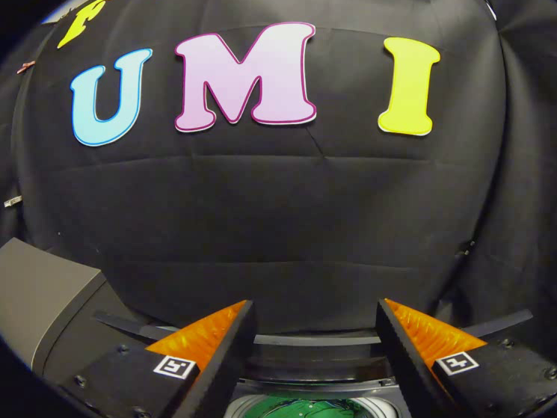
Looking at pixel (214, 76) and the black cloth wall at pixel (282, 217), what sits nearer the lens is pixel (214, 76).
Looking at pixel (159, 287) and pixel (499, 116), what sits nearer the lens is pixel (499, 116).
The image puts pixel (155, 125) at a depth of 23.7 inches.
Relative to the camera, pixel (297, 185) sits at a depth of 26.0 inches.
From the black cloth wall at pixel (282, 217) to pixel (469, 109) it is 27.6 inches.
